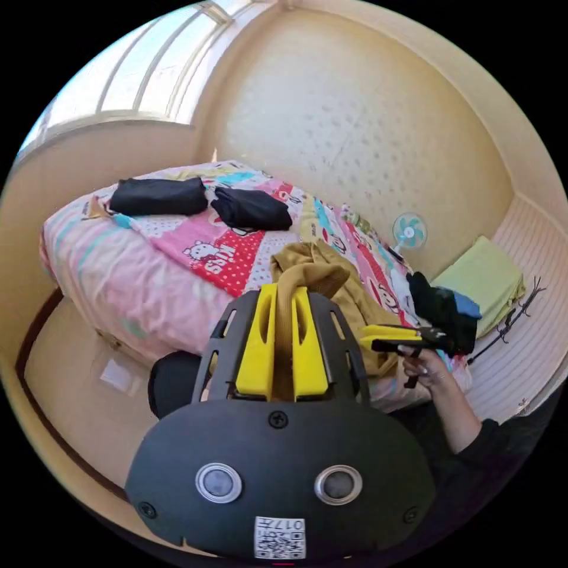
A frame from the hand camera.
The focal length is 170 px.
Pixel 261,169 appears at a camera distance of 141.6 cm.
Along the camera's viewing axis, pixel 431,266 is 174.2 cm out.
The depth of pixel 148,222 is 32.8 cm.
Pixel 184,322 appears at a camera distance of 24.5 cm.
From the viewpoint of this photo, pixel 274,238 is 54.6 cm away.
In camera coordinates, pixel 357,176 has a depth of 133.7 cm.
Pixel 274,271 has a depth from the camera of 39.2 cm.
